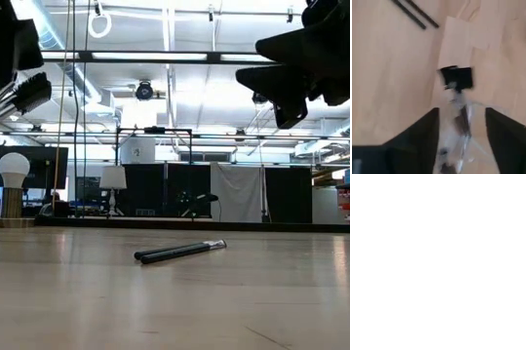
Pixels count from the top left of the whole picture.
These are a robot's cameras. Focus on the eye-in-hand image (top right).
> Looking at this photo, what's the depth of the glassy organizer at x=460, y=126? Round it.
23 centimetres.
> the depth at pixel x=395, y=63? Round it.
21 centimetres.
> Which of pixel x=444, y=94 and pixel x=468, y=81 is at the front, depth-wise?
Pixel x=468, y=81.
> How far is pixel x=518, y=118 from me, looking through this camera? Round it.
25 centimetres.
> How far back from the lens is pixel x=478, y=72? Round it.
23 centimetres.
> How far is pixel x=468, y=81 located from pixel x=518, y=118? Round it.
18 centimetres.
